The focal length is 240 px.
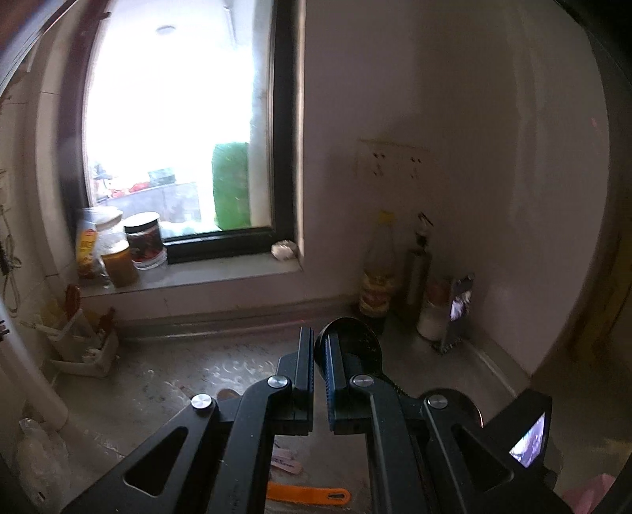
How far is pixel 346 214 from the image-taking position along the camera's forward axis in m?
0.457

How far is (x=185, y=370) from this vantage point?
1.285 ft

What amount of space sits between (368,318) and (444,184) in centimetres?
35.1

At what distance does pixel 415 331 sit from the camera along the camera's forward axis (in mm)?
508

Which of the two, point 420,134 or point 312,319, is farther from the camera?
point 312,319

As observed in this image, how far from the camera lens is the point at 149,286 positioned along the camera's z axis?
1.397 feet

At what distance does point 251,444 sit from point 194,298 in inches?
18.50

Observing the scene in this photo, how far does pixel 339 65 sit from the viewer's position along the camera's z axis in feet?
1.033

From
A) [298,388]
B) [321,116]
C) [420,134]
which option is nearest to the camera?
[298,388]

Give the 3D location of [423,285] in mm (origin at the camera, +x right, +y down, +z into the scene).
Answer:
(237, 30, 498)

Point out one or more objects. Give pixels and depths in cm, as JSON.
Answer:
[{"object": "black spoon", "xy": [356, 344], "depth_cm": 13.2}]

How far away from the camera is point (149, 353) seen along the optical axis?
1.356ft

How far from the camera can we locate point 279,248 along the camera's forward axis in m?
0.485

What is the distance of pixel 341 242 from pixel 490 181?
335 millimetres

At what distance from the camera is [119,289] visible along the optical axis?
406 mm

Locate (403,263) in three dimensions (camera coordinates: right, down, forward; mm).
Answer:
(207, -20, 542)

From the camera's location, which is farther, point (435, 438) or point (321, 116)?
point (321, 116)

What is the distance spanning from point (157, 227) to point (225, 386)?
0.332m
